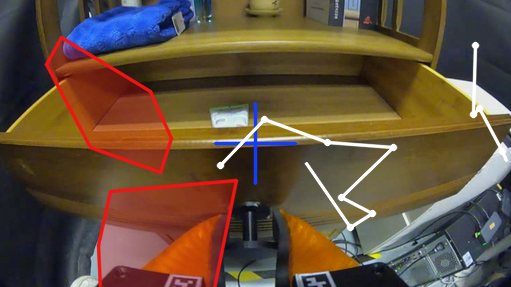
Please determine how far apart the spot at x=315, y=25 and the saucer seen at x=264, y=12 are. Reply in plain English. My estimate is 13.9 cm.
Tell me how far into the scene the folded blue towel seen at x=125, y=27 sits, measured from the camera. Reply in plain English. Maybe 20.6 cm.
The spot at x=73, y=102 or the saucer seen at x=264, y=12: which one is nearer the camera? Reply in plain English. Pretty sure it's the spot at x=73, y=102.
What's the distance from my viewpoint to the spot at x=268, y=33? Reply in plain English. Its depth is about 26.6 cm.
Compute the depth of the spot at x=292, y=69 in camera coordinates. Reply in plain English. Somewhere near 41.9 cm.
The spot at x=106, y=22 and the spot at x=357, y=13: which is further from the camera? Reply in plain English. My answer is the spot at x=357, y=13.
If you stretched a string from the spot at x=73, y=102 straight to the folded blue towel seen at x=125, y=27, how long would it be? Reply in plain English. It comes to 15.3 cm.
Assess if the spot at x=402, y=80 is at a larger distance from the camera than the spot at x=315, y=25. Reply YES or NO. NO
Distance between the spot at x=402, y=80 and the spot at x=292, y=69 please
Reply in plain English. The distance is about 21.4 cm.
